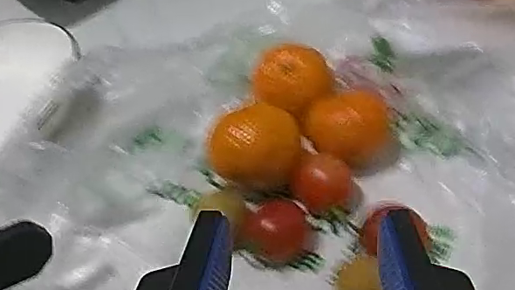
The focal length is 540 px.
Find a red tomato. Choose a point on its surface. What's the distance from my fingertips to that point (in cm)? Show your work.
Where the fingertips would meet: pixel (307, 231), depth ≈ 12.9 cm
Red tomato: pixel (322, 183), depth ≈ 23.4 cm
Forward = object depth - fingertip depth = 23.4 - 12.9 = 10.5 cm
Right of the fingertips ≈ 0.7 cm
Down from the fingertips ≈ 0.8 cm
Straight-line distance = sqrt(forward^2 + right^2 + down^2) = sqrt(10.5^2 + 0.7^2 + 0.8^2) = 10.6 cm
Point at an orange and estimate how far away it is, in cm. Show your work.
Pixel: (255, 144)
Opposite edges: (211, 129), (298, 160)
Apparent span = sqrt((298 - 211)^2 + (160 - 129)^2) = 92 px
Actual span ≈ 4.3 cm
Distance = focal length * actual span / apparent span = 540 * 4.3 / 92 = 25.2 cm
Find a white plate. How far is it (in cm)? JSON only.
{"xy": [22, 58], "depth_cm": 35.6}
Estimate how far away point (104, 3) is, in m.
0.44
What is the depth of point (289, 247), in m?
0.22
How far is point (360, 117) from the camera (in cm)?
25.0
